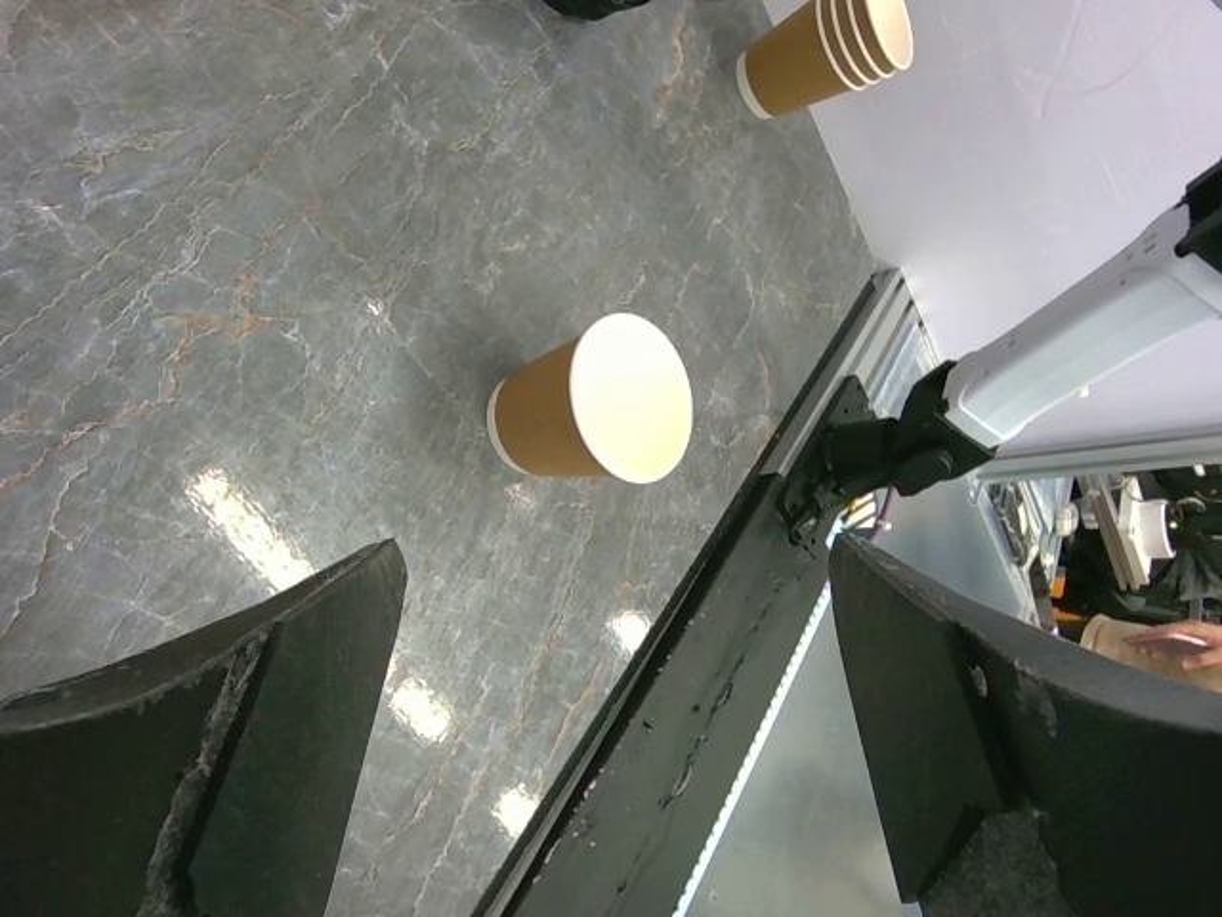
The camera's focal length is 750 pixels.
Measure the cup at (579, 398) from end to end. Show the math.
Physical span ≈ 11.1 cm
Endpoints: (491, 398), (690, 398)
Span in pixels = 690 - 491 = 199 px
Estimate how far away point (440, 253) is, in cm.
42.2
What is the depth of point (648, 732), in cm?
49.4
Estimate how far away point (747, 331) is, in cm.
63.4
